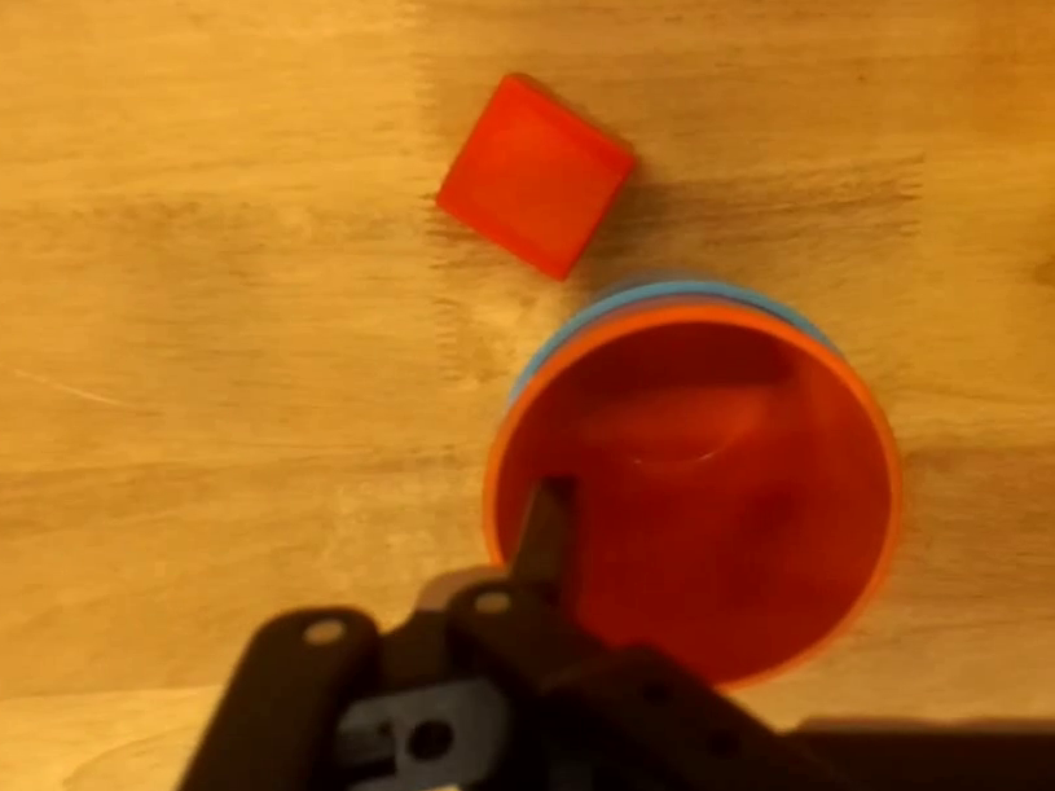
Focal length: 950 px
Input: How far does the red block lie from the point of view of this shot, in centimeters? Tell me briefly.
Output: Depth: 23.0 cm.
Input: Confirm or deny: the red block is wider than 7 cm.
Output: no
